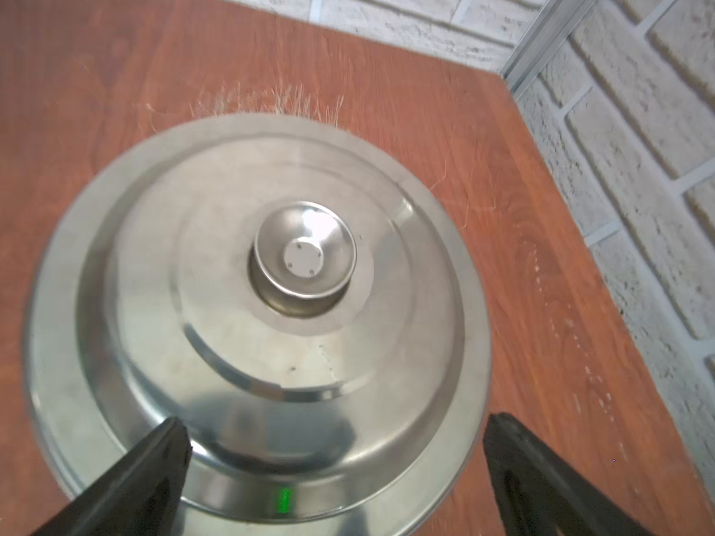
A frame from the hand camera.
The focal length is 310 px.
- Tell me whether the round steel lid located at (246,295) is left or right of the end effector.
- Left.
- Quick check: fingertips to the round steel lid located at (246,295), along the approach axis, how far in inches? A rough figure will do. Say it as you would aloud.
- Three inches.
